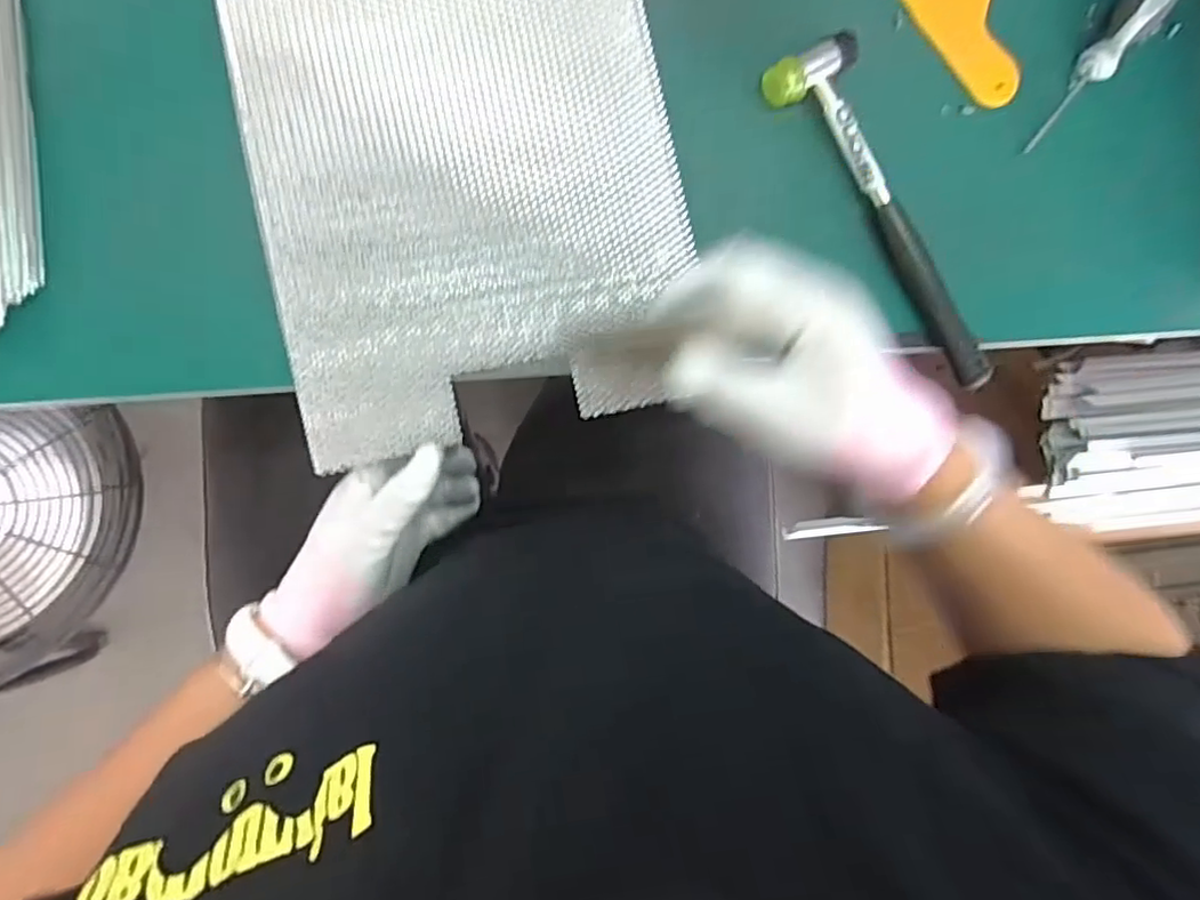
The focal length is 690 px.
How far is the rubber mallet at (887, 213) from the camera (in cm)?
45.4
